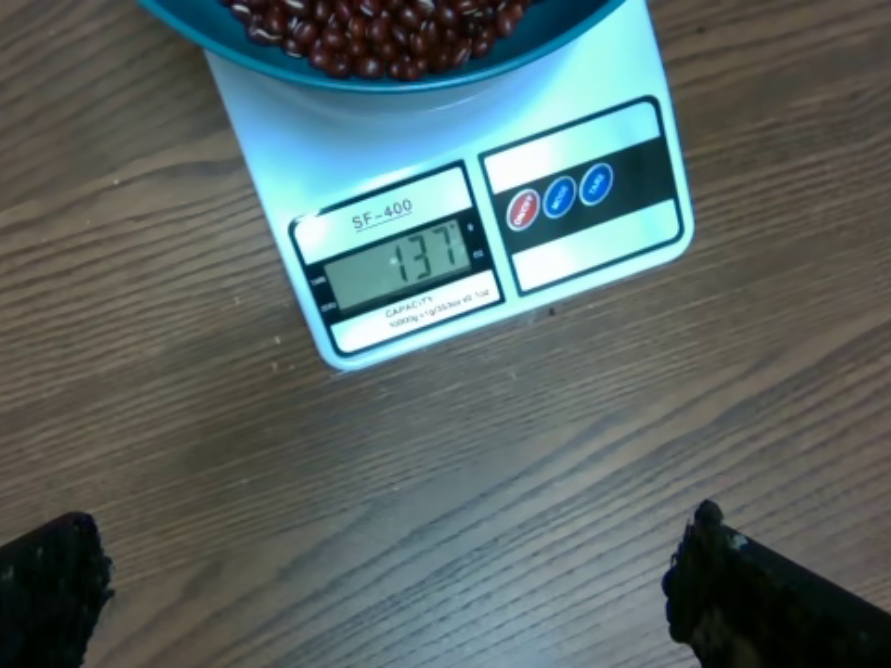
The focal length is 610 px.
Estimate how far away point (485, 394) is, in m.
0.25
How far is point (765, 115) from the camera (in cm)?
24.1
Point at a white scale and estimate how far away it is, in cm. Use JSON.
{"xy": [470, 201], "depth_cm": 22.2}
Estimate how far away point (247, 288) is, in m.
0.24
